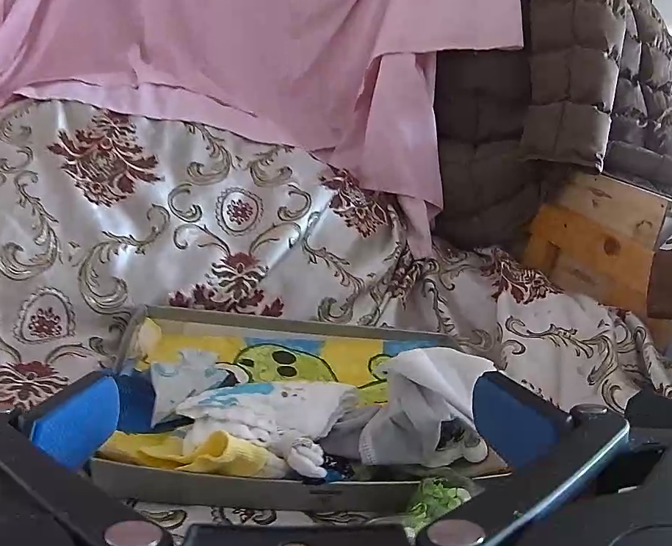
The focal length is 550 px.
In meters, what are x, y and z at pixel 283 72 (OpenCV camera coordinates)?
(-0.103, -0.402, 1.049)

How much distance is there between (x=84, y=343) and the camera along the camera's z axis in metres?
0.499

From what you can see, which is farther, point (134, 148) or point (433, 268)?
point (433, 268)

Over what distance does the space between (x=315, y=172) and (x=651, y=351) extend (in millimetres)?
521

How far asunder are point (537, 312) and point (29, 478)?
639 millimetres

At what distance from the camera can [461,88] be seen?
0.873 meters

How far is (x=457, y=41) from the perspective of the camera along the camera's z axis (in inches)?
32.70

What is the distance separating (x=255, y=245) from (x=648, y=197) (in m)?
0.551

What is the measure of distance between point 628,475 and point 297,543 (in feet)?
0.201

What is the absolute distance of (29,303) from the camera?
501mm

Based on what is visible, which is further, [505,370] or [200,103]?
[200,103]

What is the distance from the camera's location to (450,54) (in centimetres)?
85.9

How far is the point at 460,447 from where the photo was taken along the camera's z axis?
38.5 cm

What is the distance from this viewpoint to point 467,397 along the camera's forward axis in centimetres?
38.9

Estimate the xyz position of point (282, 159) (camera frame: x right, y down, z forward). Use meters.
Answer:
(-0.079, -0.169, 0.804)

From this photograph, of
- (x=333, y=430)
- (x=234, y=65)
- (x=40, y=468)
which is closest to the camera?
(x=40, y=468)

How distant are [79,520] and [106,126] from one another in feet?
2.492

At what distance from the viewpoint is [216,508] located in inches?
14.19

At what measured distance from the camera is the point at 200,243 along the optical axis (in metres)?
0.649

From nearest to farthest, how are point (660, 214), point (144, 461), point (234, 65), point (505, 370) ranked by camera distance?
point (144, 461)
point (505, 370)
point (660, 214)
point (234, 65)

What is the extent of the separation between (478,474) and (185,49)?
907mm

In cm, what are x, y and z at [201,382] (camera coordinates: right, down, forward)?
(-11.0, 9.2, 44.1)
